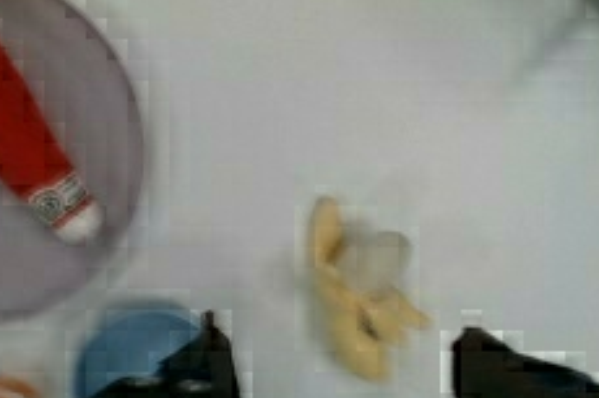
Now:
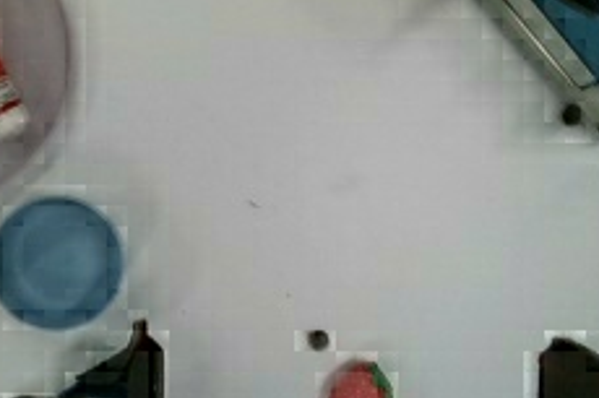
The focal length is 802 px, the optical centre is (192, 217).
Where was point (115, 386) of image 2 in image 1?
on the gripper
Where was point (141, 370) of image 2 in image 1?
on the gripper
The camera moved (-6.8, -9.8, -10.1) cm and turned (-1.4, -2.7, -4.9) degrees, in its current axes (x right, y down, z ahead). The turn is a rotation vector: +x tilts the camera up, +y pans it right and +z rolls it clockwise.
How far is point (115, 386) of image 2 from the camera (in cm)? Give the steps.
Match in image 1: it moves with the camera, so can't triangulate
Depth by eye ≈ 13.2 cm
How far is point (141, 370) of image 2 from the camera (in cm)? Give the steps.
Match in image 1: it moves with the camera, so can't triangulate
Depth by eye ≈ 13.8 cm
